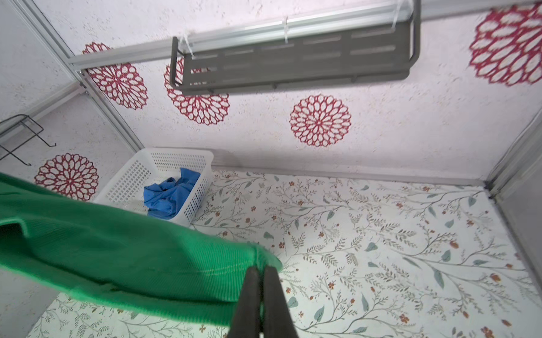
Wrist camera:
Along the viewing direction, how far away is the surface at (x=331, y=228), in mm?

The camera is 554mm from the surface at (x=331, y=228).

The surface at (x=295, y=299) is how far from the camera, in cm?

Approximately 46.5cm.

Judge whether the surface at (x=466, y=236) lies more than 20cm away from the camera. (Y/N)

Y

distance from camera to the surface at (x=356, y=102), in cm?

It's 52.1cm away.

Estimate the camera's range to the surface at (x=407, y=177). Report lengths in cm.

Roughly 61.7cm from the viewpoint.

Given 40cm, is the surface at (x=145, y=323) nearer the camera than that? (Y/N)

N

